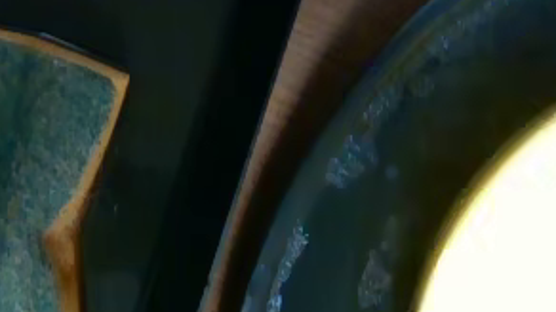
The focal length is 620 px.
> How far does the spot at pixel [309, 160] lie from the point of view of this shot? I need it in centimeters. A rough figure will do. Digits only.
20
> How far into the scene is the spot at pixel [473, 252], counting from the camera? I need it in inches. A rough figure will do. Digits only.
9
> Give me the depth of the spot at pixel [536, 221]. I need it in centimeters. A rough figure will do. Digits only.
23
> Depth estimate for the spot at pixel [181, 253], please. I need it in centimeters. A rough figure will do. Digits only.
19
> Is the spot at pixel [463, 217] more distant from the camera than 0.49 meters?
Nope.
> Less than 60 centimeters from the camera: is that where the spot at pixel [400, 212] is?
Yep.
